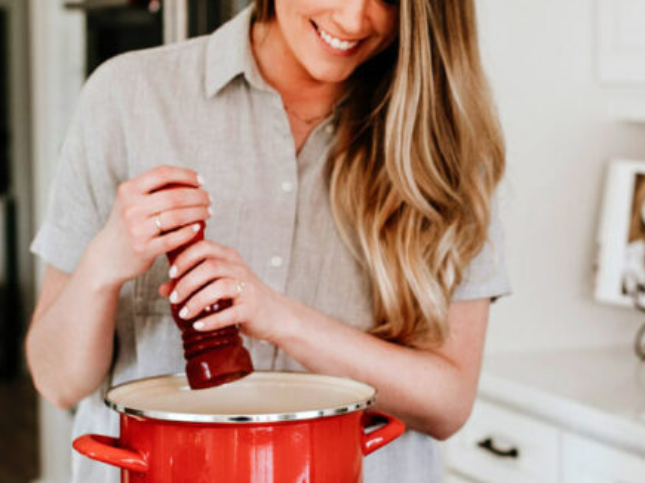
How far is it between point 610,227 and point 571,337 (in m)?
0.26

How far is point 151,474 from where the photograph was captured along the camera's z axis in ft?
3.95

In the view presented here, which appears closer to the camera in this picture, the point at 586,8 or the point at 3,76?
the point at 586,8

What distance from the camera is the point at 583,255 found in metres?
3.33

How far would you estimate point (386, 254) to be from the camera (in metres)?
1.71

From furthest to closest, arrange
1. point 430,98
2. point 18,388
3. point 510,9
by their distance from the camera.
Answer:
point 18,388
point 510,9
point 430,98

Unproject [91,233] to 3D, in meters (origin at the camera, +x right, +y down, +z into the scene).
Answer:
(-0.25, -0.01, 1.74)

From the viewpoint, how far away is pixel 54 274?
175cm

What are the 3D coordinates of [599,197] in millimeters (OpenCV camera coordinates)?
(593, -94, 3329)

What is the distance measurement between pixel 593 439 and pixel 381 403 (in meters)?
1.15

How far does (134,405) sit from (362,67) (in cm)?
64

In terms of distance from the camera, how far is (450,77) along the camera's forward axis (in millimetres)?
1673

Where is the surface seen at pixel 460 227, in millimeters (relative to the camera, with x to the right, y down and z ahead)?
(153, -16, 1733)

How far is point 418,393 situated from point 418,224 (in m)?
0.19

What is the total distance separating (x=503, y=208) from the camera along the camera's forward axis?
127 inches

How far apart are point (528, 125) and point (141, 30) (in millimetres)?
1111

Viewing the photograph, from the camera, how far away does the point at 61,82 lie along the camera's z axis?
15.8ft

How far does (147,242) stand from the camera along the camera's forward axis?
1336 millimetres

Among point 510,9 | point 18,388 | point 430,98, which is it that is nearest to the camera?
point 430,98

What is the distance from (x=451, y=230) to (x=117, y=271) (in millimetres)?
406

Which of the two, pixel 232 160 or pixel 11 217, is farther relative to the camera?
pixel 11 217

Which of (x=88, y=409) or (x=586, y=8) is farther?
(x=586, y=8)

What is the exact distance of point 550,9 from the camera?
3248 millimetres
